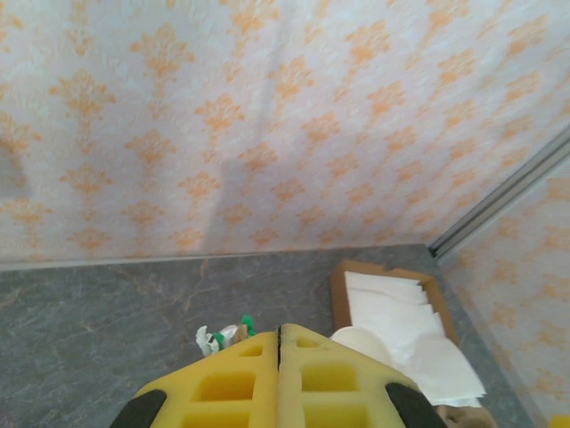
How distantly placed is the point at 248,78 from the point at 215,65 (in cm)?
4.0

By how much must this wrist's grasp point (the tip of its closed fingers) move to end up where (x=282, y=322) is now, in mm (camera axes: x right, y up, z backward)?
(2, -147, -498)

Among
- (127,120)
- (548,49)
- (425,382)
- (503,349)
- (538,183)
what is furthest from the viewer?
(503,349)

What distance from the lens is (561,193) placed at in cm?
65.7

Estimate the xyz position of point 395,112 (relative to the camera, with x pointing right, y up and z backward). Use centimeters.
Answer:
(16.2, 14.3, -49.1)

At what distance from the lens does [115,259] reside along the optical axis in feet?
1.854

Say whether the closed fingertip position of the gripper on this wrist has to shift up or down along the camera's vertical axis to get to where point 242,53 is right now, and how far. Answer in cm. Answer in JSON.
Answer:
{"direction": "up", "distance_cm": 20.3}

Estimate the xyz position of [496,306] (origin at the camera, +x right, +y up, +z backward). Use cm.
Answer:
(47.8, -20.2, -76.9)

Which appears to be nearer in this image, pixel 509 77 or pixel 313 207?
pixel 509 77

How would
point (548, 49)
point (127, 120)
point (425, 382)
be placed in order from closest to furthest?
point (127, 120) → point (548, 49) → point (425, 382)

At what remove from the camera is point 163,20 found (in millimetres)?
318

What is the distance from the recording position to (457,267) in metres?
0.858

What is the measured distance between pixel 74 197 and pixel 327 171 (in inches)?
14.19

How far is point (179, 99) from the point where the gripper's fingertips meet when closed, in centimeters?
35.3

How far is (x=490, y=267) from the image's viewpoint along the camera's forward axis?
78.4 cm

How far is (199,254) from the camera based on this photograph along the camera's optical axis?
0.633m

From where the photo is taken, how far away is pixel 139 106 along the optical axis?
1.245ft

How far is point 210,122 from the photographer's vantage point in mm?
422

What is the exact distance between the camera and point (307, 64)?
395 millimetres

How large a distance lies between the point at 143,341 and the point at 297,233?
321 millimetres

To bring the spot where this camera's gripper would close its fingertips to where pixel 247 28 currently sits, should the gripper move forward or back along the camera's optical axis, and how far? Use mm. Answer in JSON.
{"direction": "forward", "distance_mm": 250}

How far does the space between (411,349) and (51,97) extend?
63.9 cm

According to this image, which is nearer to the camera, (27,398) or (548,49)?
(27,398)

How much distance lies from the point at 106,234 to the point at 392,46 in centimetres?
46.8

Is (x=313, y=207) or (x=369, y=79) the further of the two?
(x=313, y=207)

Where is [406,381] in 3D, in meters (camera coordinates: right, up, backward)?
(0.023, -0.031, -0.064)
